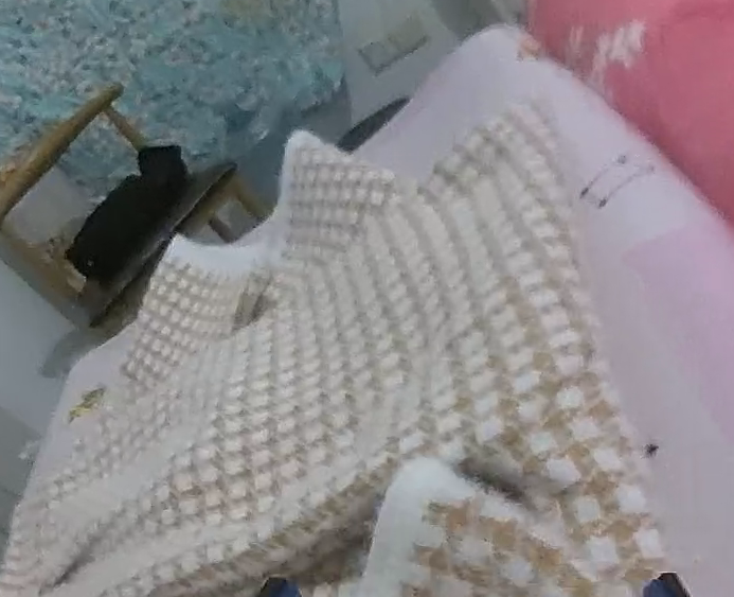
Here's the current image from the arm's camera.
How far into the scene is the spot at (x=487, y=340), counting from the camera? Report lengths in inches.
Approximately 8.0 in.

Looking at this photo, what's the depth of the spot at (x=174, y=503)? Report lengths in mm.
Approximately 274 mm.

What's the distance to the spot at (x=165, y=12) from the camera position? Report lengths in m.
Approximately 1.460 m.

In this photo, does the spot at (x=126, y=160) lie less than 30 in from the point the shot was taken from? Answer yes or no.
No.

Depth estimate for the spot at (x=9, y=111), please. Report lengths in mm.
Approximately 1509 mm.

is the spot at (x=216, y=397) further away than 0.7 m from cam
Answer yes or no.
No.

